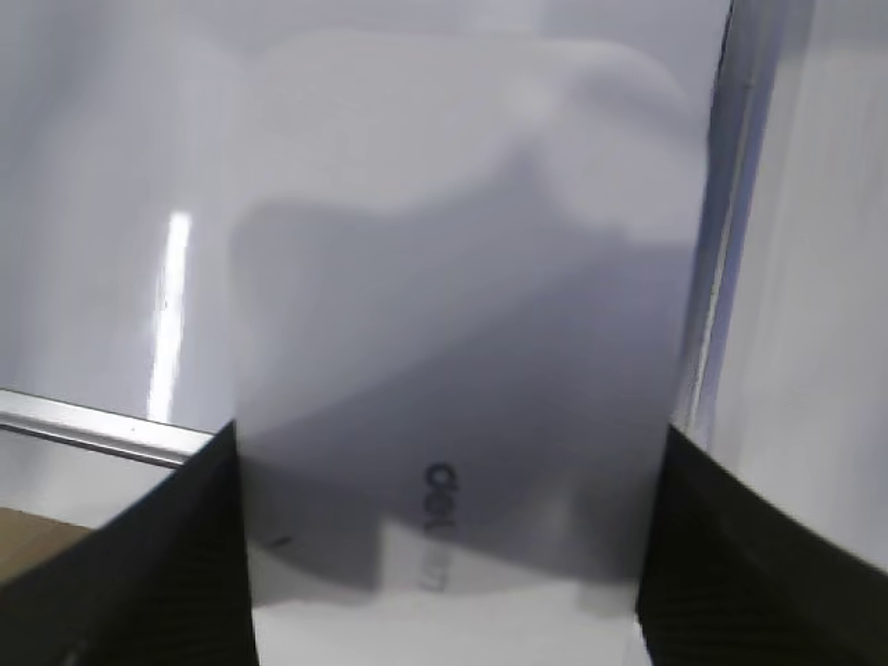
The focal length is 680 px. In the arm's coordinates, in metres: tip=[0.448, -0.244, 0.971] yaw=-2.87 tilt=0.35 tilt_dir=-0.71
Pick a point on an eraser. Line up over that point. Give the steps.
Eraser: pixel (458, 348)
Where the gripper would land: (440, 450)
Offset right in the picture ≈ 0.008 m
Offset up in the picture ≈ 0.024 m
Picture right, in the arm's axes = (cos(yaw), sin(yaw)) = (cos(-2.87), sin(-2.87)) = (-0.963, -0.268)
Picture up, in the arm's axes = (-sin(yaw), cos(yaw)) = (0.268, -0.963)
Move = offset right × picture right + offset up × picture up = 0.008 × (-0.963, -0.268) + 0.024 × (0.268, -0.963) = (-0.001, -0.025) m
Target = tip + move = (0.448, -0.244) + (-0.001, -0.025) = (0.447, -0.269) m
Distance to move = √((-0.001)² + (-0.025)²) = 0.025 m
Lined up already (within 0.02 m)? 0.025 ≥ 0.02, so no
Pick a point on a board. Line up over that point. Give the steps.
Board: pixel (113, 208)
Where the gripper would land: (440, 450)
Offset right in the picture ≈ -0.181 m
Offset up in the picture ≈ 0.044 m
Picture right, in the arm's axes = (cos(yaw), sin(yaw)) = (cos(-2.87), sin(-2.87)) = (-0.963, -0.268)
Picture up, in the arm's axes = (-sin(yaw), cos(yaw)) = (0.268, -0.963)
Move = offset right × picture right + offset up × picture up = -0.181 × (-0.963, -0.268) + 0.044 × (0.268, -0.963) = (0.186, 0.006) m
Target = tip + move = (0.448, -0.244) + (0.186, 0.006) = (0.634, -0.238) m
Distance to move = √(0.186² + 0.006²) = 0.186 m
Lined up already (within 0.02 m)? 0.186 ≥ 0.02, so no
